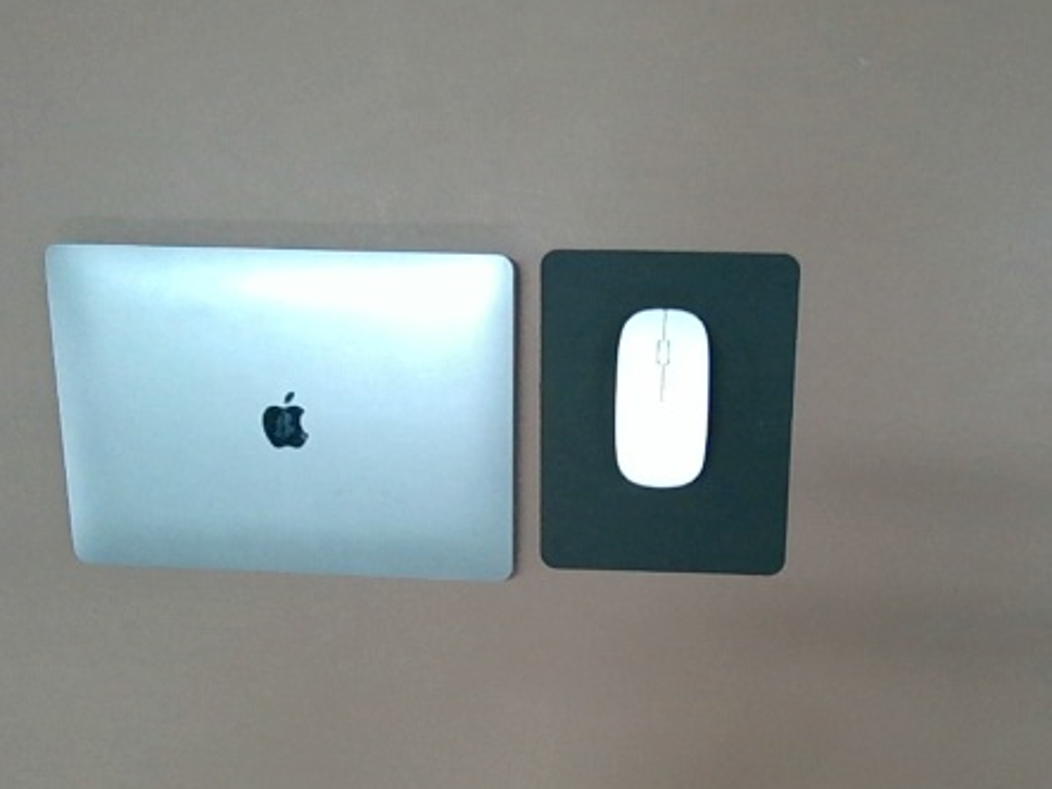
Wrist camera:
After trading the spots of the laptop at (281, 409) and the mouse at (666, 343), which way would the mouse at (666, 343) have moved in the picture, right or left?
left
To avoid crossing, the arm entering from the image's right edge should take which object, the mouse at (666, 343) or the laptop at (281, 409)?
the mouse
Suppose a gap were cut just big enough for the laptop at (281, 409) to drop through. Could the mouse at (666, 343) be dropped through it?
yes
